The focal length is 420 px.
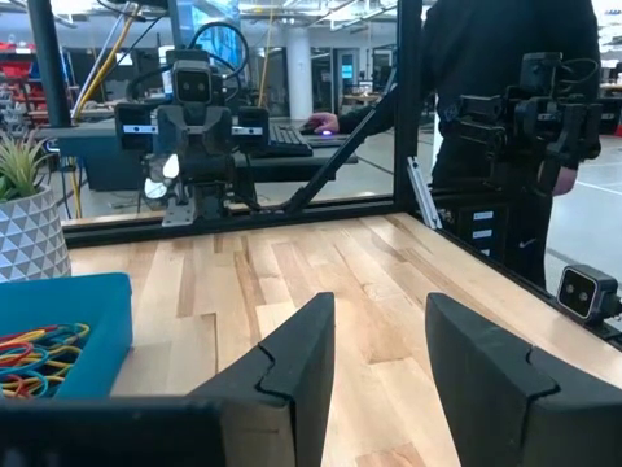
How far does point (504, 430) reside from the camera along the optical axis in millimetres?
63

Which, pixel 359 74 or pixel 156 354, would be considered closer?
pixel 156 354

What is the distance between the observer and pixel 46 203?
452 mm

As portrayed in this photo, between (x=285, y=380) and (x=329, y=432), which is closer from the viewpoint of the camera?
(x=285, y=380)

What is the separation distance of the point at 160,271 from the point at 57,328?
11.6 centimetres

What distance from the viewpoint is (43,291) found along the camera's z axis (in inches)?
13.87

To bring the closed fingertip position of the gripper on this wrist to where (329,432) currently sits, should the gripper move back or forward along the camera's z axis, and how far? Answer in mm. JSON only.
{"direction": "forward", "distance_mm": 151}

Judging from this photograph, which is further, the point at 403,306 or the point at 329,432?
the point at 403,306

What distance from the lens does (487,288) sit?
1.301 feet

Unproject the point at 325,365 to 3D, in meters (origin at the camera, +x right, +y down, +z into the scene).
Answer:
(0.003, 0.027, 0.086)

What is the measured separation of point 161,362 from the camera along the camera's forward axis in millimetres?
322

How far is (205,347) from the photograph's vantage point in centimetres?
33.7

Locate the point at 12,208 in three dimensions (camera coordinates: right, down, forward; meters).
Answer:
(-0.291, -0.025, 0.431)

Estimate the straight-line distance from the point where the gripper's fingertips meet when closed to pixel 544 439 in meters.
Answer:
0.058

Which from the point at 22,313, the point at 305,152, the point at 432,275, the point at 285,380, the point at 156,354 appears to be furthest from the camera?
the point at 305,152

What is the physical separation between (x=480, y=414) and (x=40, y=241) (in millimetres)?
484

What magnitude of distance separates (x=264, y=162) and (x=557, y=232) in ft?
7.148

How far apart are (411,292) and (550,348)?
0.126m

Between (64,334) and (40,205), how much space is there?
0.170m

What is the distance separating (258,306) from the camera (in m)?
0.384

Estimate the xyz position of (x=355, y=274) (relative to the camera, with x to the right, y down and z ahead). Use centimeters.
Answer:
(4.6, 4.2, 42.7)

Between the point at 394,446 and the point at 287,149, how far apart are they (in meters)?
0.575

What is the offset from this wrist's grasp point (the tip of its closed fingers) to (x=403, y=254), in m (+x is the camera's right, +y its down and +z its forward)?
(0.085, 0.004, 0.353)

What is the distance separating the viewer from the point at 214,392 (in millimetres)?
58

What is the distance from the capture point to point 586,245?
2.153 m

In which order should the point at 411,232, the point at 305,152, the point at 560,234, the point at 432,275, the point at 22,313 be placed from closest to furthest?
the point at 22,313 → the point at 432,275 → the point at 411,232 → the point at 305,152 → the point at 560,234

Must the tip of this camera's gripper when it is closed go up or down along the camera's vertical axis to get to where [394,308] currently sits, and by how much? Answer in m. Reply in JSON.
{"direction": "down", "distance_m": 0.047}
